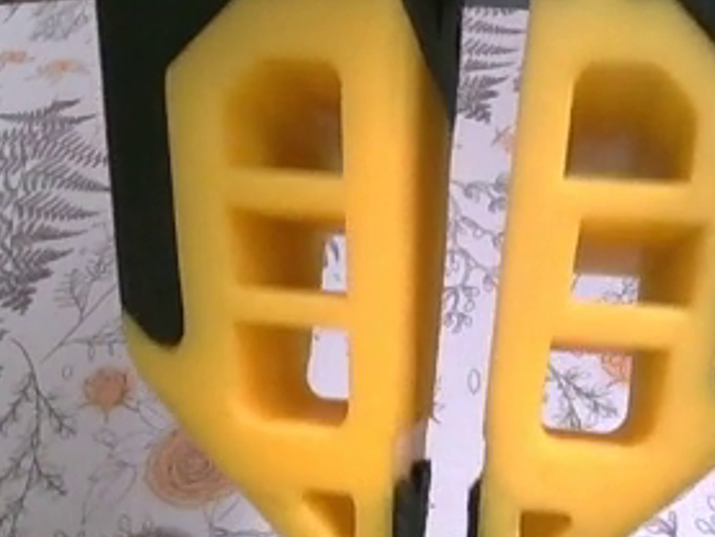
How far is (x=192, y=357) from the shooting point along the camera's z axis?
0.094m

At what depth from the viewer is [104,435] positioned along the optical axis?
0.387 meters

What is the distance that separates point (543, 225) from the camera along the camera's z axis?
85mm

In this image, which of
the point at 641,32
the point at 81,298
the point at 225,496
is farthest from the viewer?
the point at 81,298

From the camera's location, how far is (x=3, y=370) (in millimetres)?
419

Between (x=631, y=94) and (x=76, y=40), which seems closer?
(x=631, y=94)

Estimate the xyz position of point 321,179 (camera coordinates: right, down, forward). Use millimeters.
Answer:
(-3, -8, 89)

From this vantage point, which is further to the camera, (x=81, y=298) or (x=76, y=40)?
(x=76, y=40)

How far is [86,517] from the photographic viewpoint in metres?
0.363

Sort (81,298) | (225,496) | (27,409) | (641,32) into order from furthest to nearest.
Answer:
(81,298) → (27,409) → (225,496) → (641,32)

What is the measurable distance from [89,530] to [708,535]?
211 millimetres

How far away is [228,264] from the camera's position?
3.61 inches

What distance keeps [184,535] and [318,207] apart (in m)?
0.285

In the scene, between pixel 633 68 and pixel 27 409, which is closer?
pixel 633 68

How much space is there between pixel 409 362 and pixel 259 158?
23 mm

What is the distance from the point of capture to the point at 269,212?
9.1cm

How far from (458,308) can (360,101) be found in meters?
0.325

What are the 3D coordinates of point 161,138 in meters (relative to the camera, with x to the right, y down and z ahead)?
(-0.017, -0.012, 0.090)

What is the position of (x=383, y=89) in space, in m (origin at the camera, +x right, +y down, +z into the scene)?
(0.002, -0.015, 0.086)

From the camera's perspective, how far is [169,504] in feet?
1.185

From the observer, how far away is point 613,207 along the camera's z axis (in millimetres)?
83

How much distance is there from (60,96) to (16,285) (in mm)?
145
